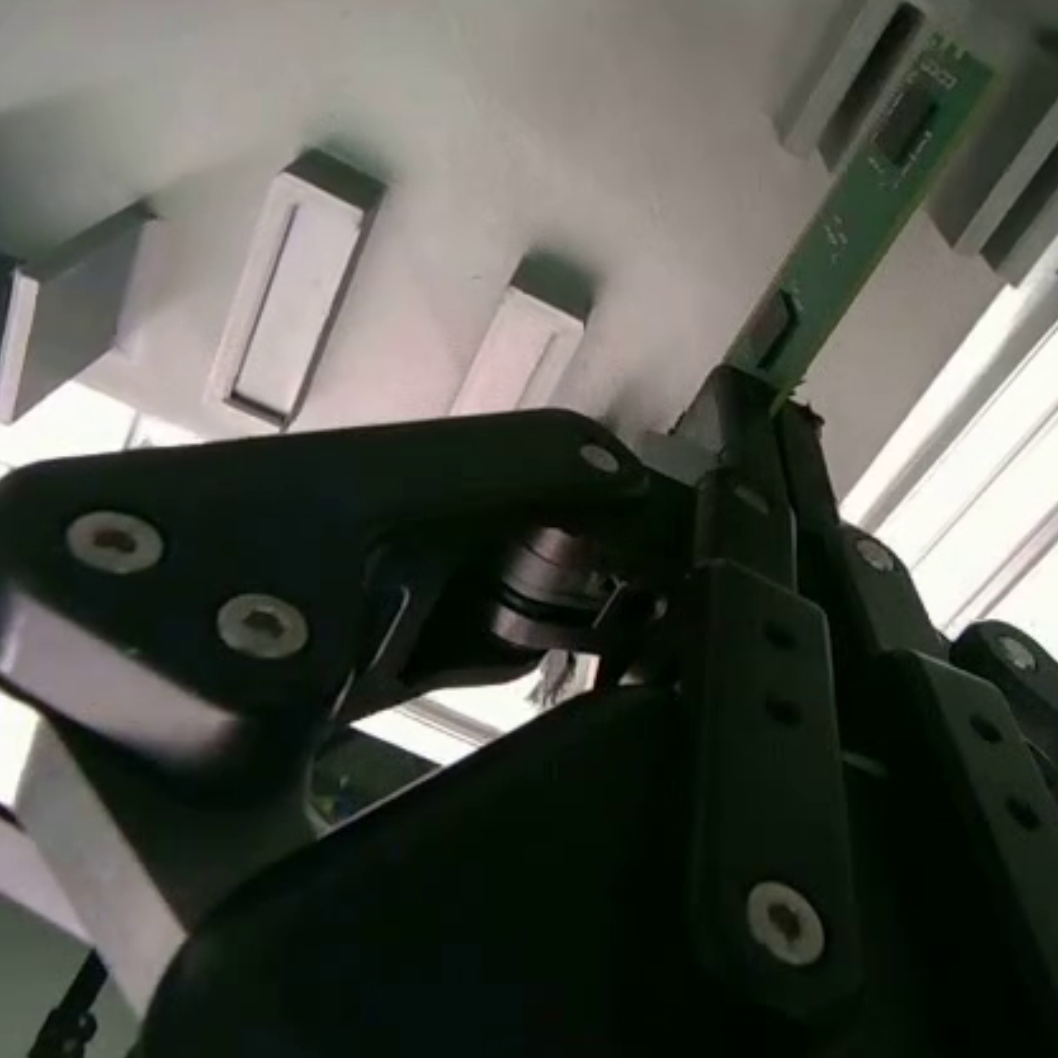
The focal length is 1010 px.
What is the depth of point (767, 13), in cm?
18.1
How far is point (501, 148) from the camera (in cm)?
19.4
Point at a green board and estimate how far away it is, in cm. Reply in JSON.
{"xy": [891, 173], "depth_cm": 15.3}
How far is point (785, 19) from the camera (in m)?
0.18
